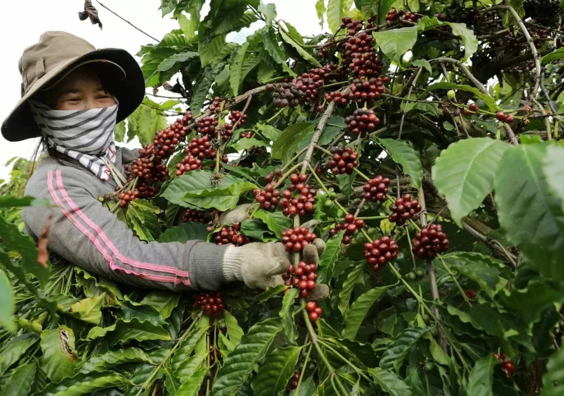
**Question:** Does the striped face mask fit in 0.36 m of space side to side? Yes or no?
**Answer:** Yes.

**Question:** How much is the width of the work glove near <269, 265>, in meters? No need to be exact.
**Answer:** Around 0.1 m.

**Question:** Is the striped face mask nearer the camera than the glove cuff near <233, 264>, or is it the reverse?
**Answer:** The glove cuff.

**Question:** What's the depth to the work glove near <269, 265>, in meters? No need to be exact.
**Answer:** Around 1.2 m.

